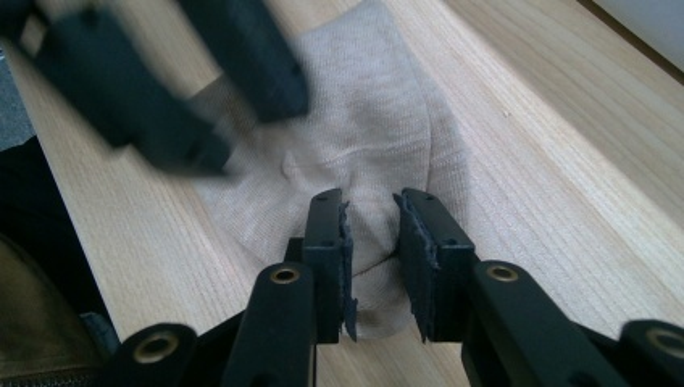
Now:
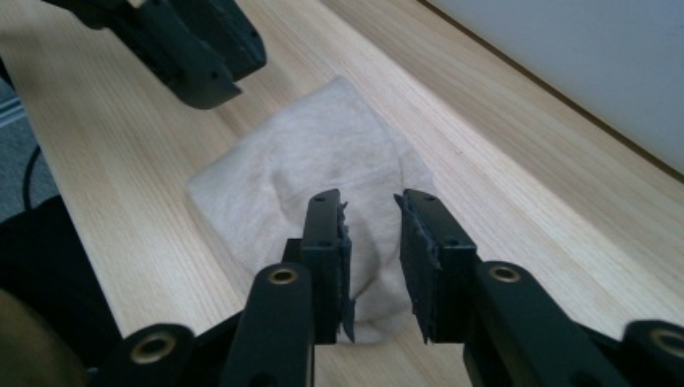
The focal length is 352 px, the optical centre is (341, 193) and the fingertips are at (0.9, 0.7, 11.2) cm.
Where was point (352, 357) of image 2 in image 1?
[363, 351]
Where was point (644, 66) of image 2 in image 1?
out of view
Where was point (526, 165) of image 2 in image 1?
[590, 135]
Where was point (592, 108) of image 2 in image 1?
out of view
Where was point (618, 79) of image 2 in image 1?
out of view
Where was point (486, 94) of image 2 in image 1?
[547, 41]
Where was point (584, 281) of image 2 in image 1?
[649, 283]
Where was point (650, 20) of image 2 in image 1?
out of view
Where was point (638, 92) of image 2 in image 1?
out of view
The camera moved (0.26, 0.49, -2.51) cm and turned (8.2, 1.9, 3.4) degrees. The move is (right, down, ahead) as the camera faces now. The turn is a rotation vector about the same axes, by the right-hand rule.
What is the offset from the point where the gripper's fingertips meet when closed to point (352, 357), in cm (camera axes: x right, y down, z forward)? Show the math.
Match in image 1: (363, 351)
Lens distortion: small
Corrected for the turn = (363, 351) rotated by (-8.2, -1.9, -3.4) degrees = (364, 414)
Shift in y = 414 - 357 = 57 px
Pixels from centre = 414 - 193 = 221 px
Depth = (focal length * move down - pixels from centre * move ahead) / shift = (352 * 0.49 - 221 * (-2.51)) / 57 = (172.48 - (-554.71)) / 57 = 727.19 / 57 = 12.8 cm
Right of the camera = (x - centre x) * depth / focal length = (352 - 341) * 12.8 / 352 = 0.4 cm
Down from the camera = (y - centre y) * depth / focal length = (357 - 193) * 12.8 / 352 = 6.0 cm
Offset = (right, down, depth) - fingertips = (0.4, 6.0, 12.8) - (0.9, 0.7, 11.2) = (-0.5, 5.3, 1.6) cm
Between the fingers? no
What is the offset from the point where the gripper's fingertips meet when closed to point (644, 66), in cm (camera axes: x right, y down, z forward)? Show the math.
Match in image 1: out of view, so can't triangulate
Depth: about 13.3 cm
Right of the camera: about 11.6 cm
Down from the camera: about -4.8 cm
Offset = (right, down, depth) - fingertips = (11.6, -4.8, 13.3) - (0.9, 0.7, 11.2) = (10.7, -5.5, 2.1) cm
Between the fingers? no
